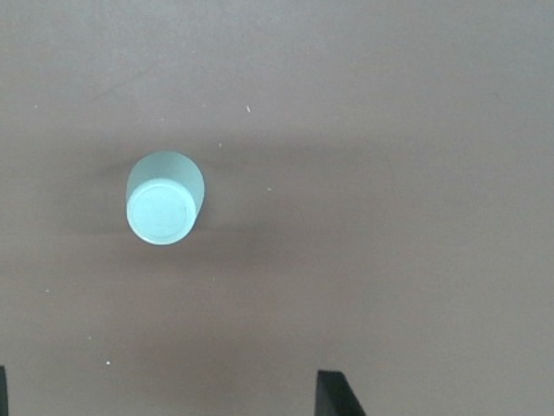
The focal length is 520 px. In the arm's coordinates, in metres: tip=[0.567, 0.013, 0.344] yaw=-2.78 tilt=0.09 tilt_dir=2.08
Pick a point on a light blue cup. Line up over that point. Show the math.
Light blue cup: at (165, 183)
Going straight down, the gripper lands at: (179, 201)
Error right in the picture ≈ -0.011 m
Error up in the picture ≈ 0.015 m
Picture right, in the arm's axes = (cos(yaw), sin(yaw)) = (cos(-2.78), sin(-2.78)) = (-0.935, -0.354)
Picture up, in the arm's axes = (-sin(yaw), cos(yaw)) = (0.354, -0.935)
Move = error right × picture right + error up × picture up = -0.011 × (-0.935, -0.354) + 0.015 × (0.354, -0.935) = (0.016, -0.010) m
New position = tip + move = (0.567, 0.013) + (0.016, -0.010) = (0.583, 0.003) m
Length of the move = √(0.016² + (-0.010)²) = 0.019 m
Lined up before the move (within 0.02 m)? 0.019 < 0.02, so yes
